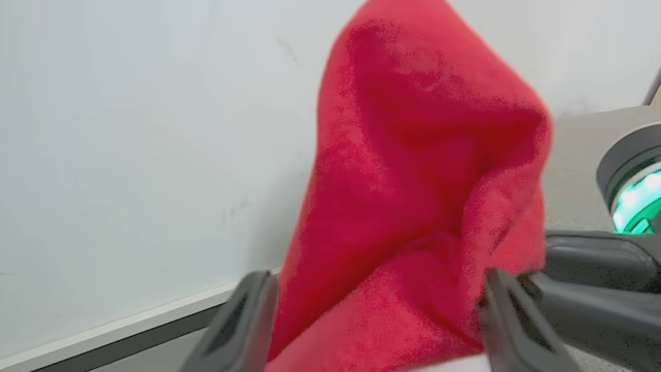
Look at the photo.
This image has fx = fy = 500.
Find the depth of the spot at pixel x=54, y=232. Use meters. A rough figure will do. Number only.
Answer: 0.58
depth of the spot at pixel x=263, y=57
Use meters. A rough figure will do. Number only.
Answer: 0.66
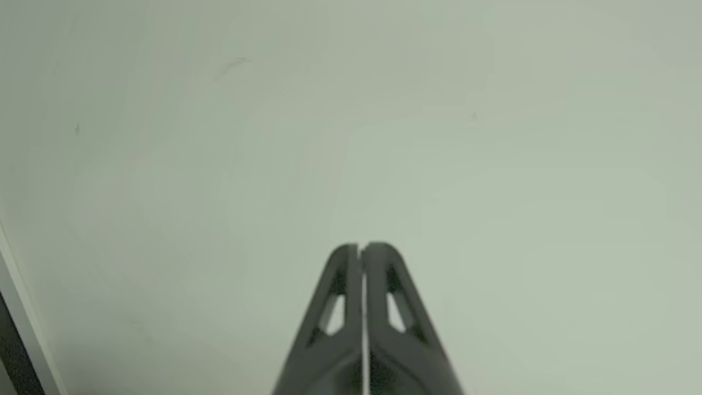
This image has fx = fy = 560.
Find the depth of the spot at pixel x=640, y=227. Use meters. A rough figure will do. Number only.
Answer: 0.63
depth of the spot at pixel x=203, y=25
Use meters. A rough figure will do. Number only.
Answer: 0.53
